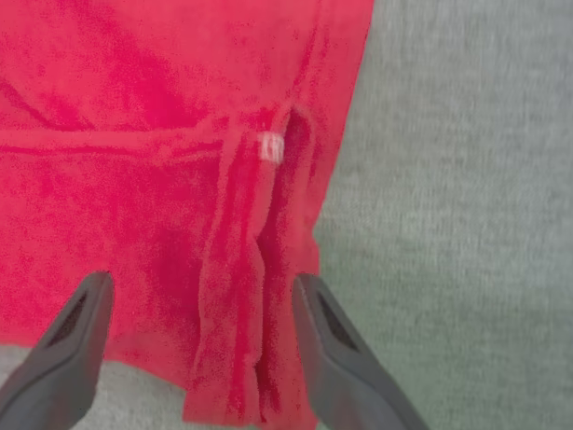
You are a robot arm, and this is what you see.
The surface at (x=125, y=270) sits 5 in from the camera.
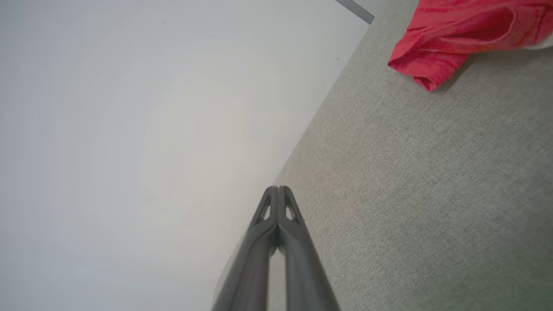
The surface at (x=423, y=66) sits 7 in from the camera.
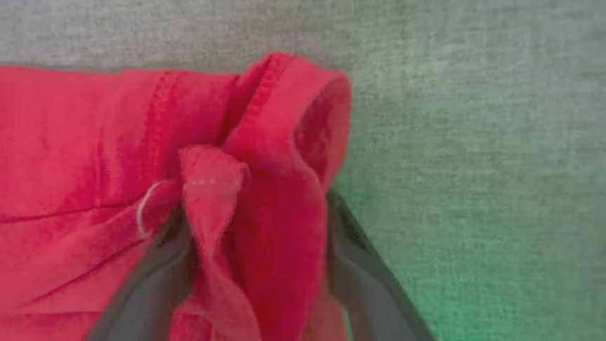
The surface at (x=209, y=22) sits 4 in from the camera.
